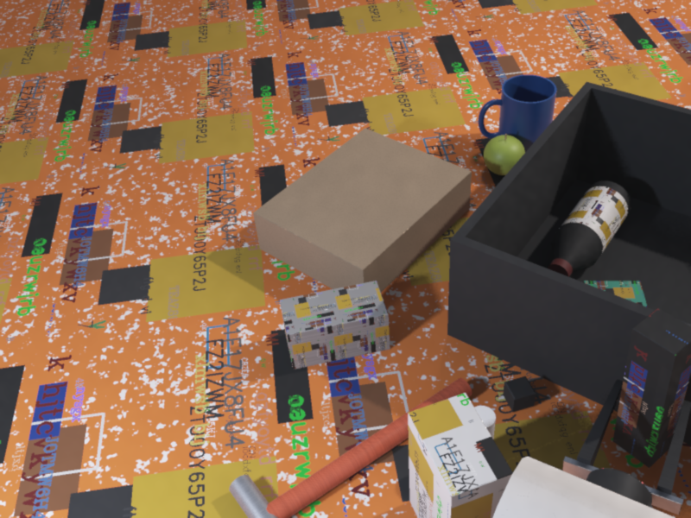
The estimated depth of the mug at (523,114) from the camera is 125.5 cm.
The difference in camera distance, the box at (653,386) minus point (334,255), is -29.8 cm.
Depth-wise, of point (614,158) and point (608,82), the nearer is point (614,158).
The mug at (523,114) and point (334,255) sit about 41.3 cm from each other.
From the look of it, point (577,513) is 46.8 cm from the camera.
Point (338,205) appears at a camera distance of 114.5 cm.
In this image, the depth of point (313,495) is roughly 87.2 cm.
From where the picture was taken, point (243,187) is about 131.1 cm away.
